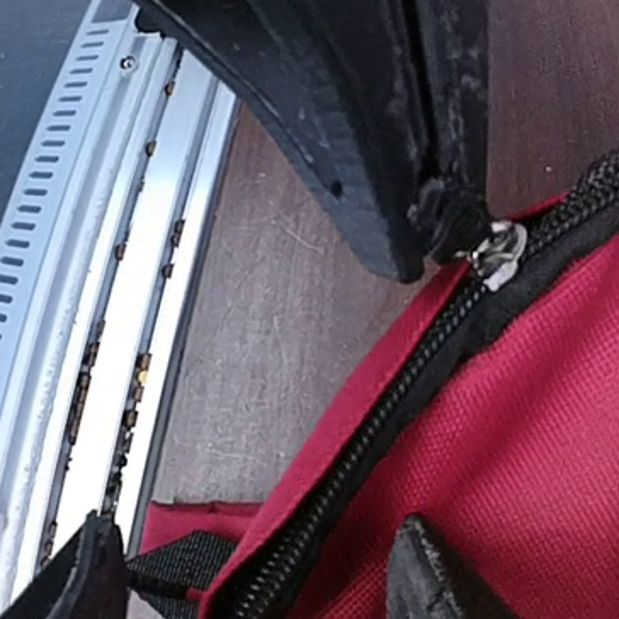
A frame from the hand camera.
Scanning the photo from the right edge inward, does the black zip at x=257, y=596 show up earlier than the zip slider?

No

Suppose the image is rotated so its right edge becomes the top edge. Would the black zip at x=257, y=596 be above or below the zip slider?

Below

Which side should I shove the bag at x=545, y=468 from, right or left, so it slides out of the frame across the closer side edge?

Left

